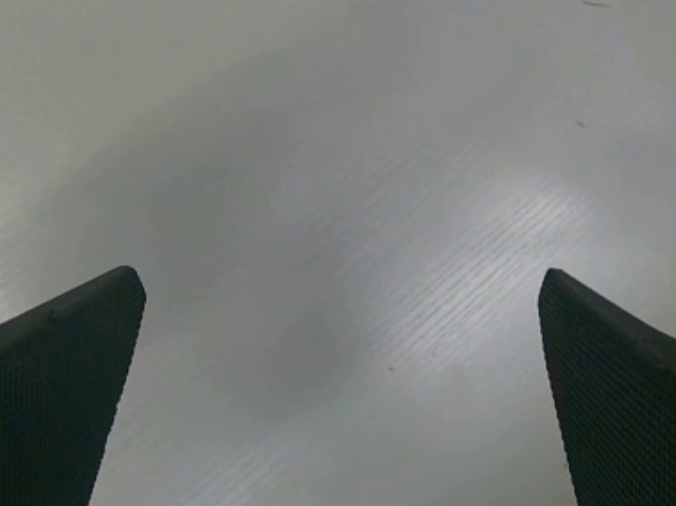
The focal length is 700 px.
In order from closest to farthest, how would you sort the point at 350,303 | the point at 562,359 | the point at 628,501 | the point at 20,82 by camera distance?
the point at 628,501
the point at 562,359
the point at 20,82
the point at 350,303

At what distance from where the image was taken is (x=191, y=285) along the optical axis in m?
0.313

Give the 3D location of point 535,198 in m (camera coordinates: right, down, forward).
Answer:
(0.108, -0.030, 0.376)

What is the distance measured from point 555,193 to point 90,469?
0.310 m

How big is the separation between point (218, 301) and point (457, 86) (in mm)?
164

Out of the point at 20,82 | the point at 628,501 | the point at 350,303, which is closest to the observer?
the point at 628,501

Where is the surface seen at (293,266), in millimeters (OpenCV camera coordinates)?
(-20, 6, 329)

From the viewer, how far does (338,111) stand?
336 mm

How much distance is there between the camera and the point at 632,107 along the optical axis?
400 mm

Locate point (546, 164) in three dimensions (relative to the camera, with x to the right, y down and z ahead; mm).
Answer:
(115, -49, 379)

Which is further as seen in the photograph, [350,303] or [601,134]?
[601,134]

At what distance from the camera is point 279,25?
32.5cm

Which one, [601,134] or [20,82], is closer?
[20,82]

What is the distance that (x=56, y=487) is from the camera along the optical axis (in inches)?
4.47

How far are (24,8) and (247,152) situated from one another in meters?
0.110

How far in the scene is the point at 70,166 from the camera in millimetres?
295

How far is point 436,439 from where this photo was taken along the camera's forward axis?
1.169 ft

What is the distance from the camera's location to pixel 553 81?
38.1 cm

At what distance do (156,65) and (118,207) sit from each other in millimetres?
65

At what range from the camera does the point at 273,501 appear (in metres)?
0.327

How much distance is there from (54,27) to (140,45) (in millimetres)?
35

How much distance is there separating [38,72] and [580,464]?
0.857 feet
